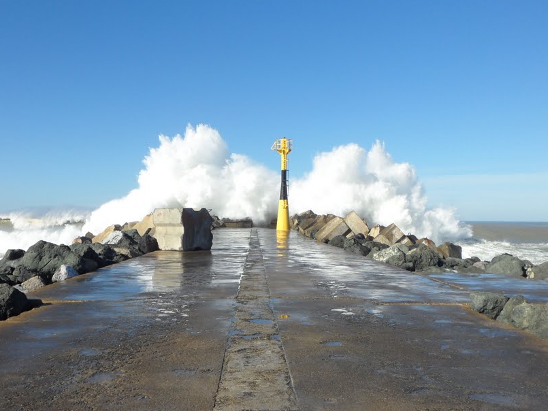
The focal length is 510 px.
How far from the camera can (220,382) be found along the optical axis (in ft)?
8.54

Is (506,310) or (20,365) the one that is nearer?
(20,365)

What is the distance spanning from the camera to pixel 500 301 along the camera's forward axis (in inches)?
172

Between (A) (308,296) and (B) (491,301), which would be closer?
(B) (491,301)

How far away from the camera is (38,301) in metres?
4.68

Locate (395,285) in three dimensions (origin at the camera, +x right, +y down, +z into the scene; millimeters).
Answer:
(1445, 954, 6225)

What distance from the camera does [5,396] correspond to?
235 cm

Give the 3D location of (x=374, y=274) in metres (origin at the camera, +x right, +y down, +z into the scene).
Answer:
(1.41, 0.98, 7.35)

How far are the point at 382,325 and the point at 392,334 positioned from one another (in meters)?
0.29

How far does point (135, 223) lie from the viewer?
64.4 ft

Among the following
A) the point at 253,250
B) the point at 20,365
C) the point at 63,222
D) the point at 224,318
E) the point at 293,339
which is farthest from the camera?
the point at 63,222

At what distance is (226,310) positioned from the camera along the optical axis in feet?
14.8

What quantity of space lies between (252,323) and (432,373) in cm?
154

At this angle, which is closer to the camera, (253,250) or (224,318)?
(224,318)

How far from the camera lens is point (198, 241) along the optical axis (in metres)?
11.2

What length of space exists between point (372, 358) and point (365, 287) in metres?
2.96

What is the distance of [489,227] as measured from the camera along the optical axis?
58.6 meters

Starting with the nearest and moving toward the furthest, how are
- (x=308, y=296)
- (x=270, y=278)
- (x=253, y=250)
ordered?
(x=308, y=296) < (x=270, y=278) < (x=253, y=250)

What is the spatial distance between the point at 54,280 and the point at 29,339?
3.32 metres

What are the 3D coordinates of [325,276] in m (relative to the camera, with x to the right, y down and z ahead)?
(0.69, 0.95, 6.95)

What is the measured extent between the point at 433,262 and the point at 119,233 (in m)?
6.64

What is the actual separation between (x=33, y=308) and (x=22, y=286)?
1633 mm

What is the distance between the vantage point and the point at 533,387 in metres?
2.64
